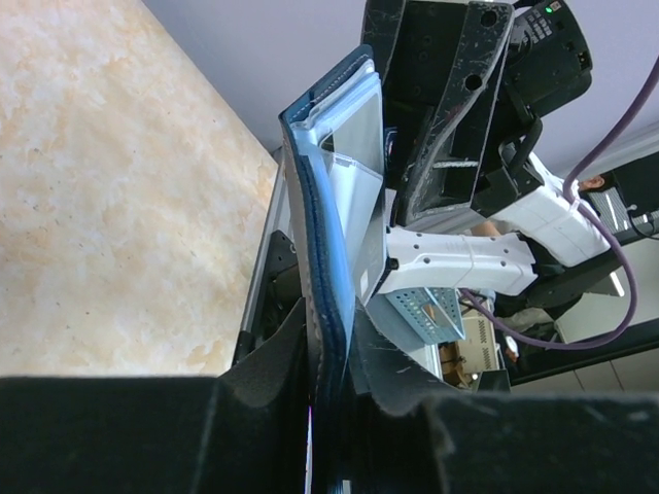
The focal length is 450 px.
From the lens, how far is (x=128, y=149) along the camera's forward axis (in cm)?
43.4

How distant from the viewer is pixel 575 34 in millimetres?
274

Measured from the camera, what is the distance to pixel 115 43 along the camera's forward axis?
1.579 ft

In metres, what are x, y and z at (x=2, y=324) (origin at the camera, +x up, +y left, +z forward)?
(-0.049, 0.206, 0.277)

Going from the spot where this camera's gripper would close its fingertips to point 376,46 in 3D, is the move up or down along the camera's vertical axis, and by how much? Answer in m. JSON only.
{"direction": "up", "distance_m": 0.122}

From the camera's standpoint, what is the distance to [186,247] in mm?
451

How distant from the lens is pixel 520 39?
28.3cm

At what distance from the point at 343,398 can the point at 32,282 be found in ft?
0.978

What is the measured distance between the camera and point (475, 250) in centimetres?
51.2

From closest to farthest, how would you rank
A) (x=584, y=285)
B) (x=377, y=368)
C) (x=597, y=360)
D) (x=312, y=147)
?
1. (x=377, y=368)
2. (x=312, y=147)
3. (x=584, y=285)
4. (x=597, y=360)

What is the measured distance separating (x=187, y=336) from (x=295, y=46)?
44.9 centimetres

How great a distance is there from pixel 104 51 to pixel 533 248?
1.724 ft

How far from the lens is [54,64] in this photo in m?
0.394

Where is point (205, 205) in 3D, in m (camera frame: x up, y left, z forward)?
(0.047, 0.141, 0.507)

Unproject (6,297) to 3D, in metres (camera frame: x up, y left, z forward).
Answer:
(-0.033, 0.209, 0.285)

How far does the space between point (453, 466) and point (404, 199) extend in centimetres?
15.2

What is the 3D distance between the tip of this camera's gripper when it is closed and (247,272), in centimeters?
38.8

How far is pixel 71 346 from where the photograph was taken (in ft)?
1.015

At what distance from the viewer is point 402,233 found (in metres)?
0.498

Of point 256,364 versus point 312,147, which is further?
point 312,147

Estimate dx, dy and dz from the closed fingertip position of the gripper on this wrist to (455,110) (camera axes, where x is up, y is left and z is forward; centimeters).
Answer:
(8.2, -5.8, 5.5)

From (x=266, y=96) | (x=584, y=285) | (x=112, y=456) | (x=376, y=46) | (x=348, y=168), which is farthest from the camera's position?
(x=266, y=96)

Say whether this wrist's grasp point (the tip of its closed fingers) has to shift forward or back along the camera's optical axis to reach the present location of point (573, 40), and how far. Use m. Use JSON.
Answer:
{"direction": "forward", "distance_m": 0.126}

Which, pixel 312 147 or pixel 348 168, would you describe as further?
pixel 348 168

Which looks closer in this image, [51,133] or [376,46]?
[376,46]

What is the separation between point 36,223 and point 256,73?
1.445 ft

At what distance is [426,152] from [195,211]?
0.348 metres
